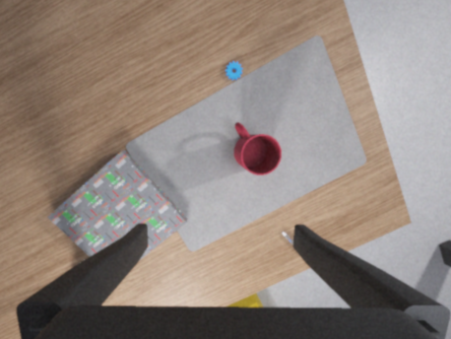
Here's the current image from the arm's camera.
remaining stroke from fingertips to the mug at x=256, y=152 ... 38 cm.
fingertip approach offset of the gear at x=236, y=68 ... 37 cm.
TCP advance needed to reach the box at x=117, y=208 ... 35 cm.
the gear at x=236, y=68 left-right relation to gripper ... Right.
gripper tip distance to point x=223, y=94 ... 41 cm.
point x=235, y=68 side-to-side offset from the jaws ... Right by 5 cm.
